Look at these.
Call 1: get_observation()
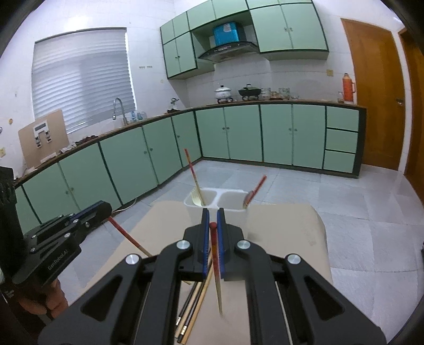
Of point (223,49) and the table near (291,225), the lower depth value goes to the table near (291,225).
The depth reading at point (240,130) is 1.9m.
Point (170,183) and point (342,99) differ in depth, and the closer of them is point (342,99).
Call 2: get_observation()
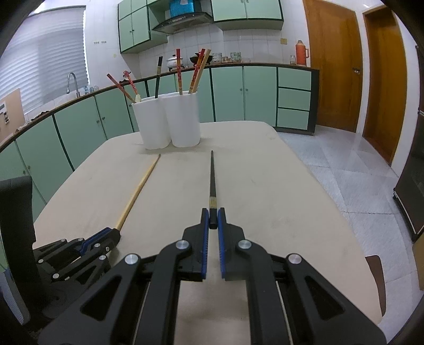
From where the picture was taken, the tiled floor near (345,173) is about 1.0m away.
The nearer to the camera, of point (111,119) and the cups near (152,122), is the cups near (152,122).
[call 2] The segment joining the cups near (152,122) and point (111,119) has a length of 1.5m.
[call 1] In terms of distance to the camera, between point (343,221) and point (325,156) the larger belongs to point (325,156).
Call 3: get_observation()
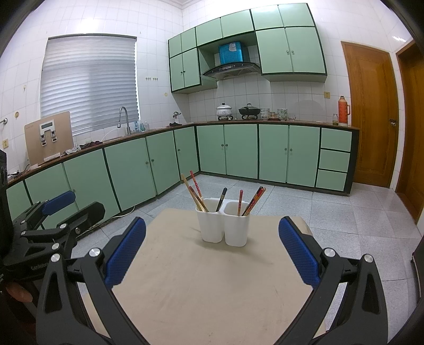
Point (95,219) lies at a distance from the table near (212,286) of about 0.3m.
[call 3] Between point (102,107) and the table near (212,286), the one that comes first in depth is the table near (212,286).
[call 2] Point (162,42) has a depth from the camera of 1.8m.
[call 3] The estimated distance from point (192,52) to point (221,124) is 1.3m.
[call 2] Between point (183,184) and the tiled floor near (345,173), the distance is 1.4m.
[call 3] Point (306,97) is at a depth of 1.8m.
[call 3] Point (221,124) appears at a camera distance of 2.0m.
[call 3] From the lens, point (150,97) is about 2.1m away.
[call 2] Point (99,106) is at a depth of 1.2m.
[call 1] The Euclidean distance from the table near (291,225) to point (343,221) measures 0.9m.
